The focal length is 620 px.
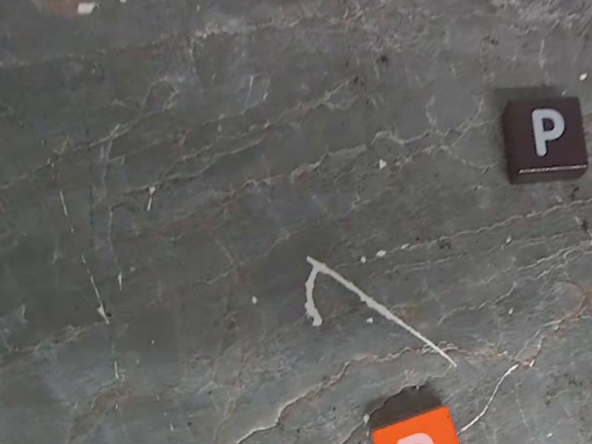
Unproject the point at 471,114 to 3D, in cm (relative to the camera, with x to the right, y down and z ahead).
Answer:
(7.4, -4.3, 25.3)

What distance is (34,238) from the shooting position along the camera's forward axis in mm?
261

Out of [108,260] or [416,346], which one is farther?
[108,260]

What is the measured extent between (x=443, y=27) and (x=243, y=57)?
3.26 inches

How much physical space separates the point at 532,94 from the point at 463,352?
10.7cm

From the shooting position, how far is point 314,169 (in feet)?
0.837

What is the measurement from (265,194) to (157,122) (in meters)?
0.048

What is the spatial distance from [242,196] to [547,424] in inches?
5.73

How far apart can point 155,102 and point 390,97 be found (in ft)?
0.297

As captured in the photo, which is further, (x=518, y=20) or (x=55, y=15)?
(x=55, y=15)

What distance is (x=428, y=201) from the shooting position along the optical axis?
0.810 ft

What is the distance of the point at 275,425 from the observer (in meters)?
0.234

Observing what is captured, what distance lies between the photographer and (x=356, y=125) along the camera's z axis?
25.7 centimetres

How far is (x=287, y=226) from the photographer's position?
0.251m

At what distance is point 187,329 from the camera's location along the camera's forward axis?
24.7 centimetres

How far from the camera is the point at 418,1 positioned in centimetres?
26.7

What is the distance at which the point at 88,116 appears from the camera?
0.886ft

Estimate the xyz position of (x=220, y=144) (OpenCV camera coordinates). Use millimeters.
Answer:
(-26, -27, 262)

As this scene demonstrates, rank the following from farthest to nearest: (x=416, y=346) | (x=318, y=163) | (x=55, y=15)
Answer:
(x=55, y=15) > (x=318, y=163) > (x=416, y=346)

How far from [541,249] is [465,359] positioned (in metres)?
0.053

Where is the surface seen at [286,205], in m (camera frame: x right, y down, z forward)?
(-0.001, -0.006, 0.253)

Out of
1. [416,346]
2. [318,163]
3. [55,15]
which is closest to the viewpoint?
[416,346]
